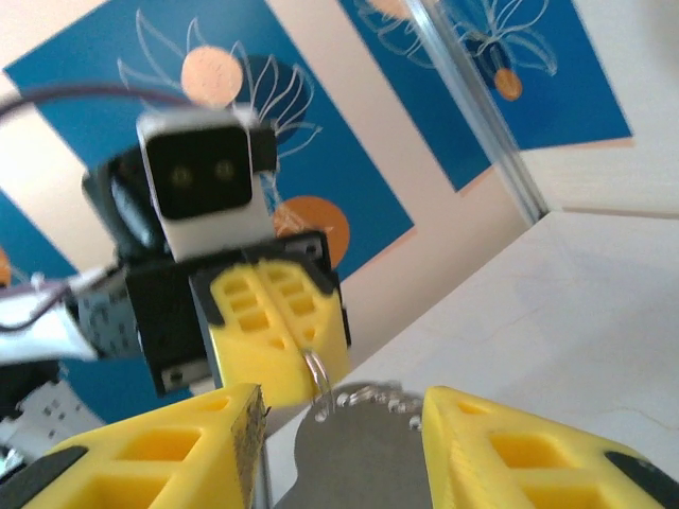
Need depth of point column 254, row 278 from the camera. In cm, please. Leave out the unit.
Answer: 17.3
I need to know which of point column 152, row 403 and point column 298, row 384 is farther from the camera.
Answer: point column 152, row 403
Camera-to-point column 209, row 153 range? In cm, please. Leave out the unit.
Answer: 17.5
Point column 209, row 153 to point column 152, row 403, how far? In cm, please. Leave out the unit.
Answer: 72.7
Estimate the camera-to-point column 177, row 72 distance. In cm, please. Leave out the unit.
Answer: 69.9
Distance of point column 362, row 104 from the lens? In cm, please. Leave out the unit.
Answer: 77.5
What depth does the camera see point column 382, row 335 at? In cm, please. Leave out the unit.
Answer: 84.9
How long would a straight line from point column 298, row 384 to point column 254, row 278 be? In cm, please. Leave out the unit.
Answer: 5.5
